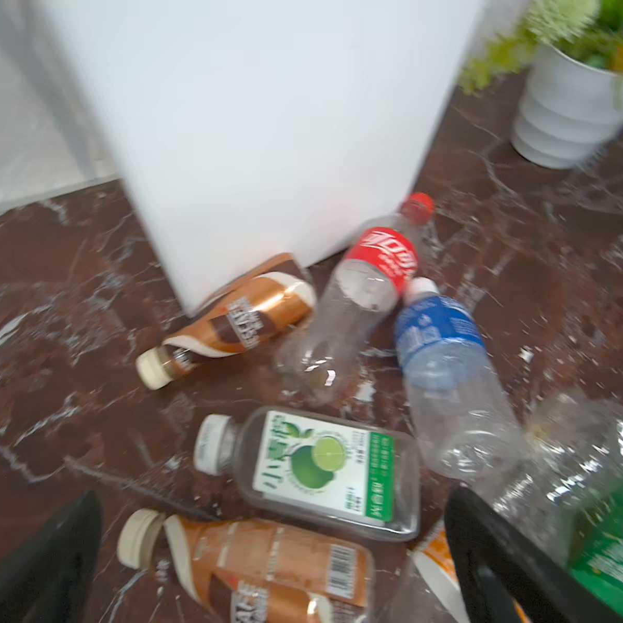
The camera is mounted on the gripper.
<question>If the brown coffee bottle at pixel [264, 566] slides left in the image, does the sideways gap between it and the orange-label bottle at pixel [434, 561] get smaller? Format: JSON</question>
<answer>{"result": "no"}</answer>
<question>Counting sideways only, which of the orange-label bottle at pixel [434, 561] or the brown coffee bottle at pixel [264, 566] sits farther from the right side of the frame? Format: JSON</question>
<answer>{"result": "the brown coffee bottle"}</answer>
